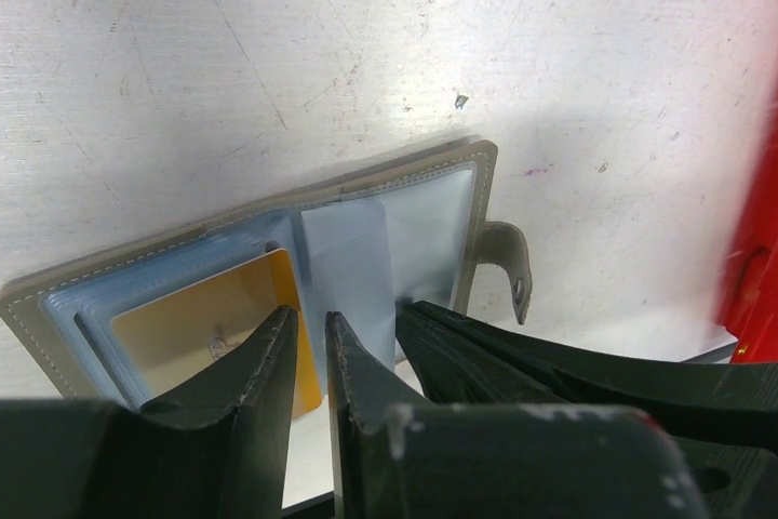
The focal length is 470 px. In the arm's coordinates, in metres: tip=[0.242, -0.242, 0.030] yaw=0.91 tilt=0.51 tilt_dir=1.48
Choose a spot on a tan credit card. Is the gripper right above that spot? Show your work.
Tan credit card: at (186, 329)
Spot straight below the gripper: (294, 293)
Error right in the image ≈ -0.037 m
Error up in the image ≈ 0.004 m
Image right, in the arm's axes = (cos(yaw), sin(yaw)) = (cos(0.91), sin(0.91)) = (0.614, 0.790)
Image up, in the arm's axes = (-sin(yaw), cos(yaw)) = (-0.790, 0.614)
Move = error right × image right + error up × image up = -0.037 × (0.614, 0.790) + 0.004 × (-0.790, 0.614) = (-0.026, -0.027) m
New position = tip + move = (0.242, -0.242) + (-0.026, -0.027) = (0.216, -0.269) m
Length of the move = √((-0.026)² + (-0.027)²) = 0.037 m
Lined up (within 0.02 m)? 0.037 ≥ 0.02, so no
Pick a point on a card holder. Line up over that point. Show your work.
Card holder: at (380, 233)
Spot straight below the gripper: (294, 293)
Error right in the image ≈ 0.036 m
Error up in the image ≈ 0.013 m
Image right, in the arm's axes = (cos(yaw), sin(yaw)) = (cos(0.91), sin(0.91)) = (0.614, 0.790)
Image up, in the arm's axes = (-sin(yaw), cos(yaw)) = (-0.790, 0.614)
Move = error right × image right + error up × image up = 0.036 × (0.614, 0.790) + 0.013 × (-0.790, 0.614) = (0.012, 0.036) m
New position = tip + move = (0.242, -0.242) + (0.012, 0.036) = (0.254, -0.206) m
Length of the move = √(0.012² + 0.036²) = 0.038 m
Lined up before moving (within 0.02 m)? 0.038 ≥ 0.02, so no
